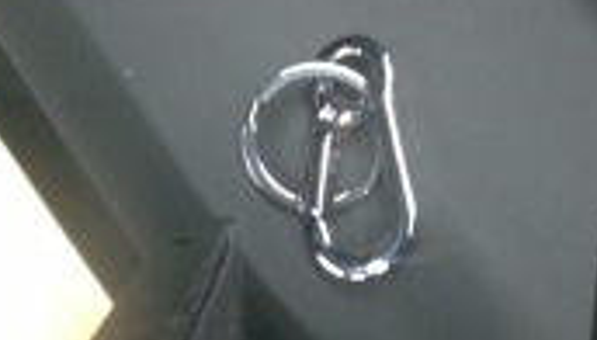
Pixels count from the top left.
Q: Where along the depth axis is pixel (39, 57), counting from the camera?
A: approx. 16.6 cm
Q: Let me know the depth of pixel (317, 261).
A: approx. 15.8 cm
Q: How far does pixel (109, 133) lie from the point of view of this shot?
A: approx. 16.3 cm
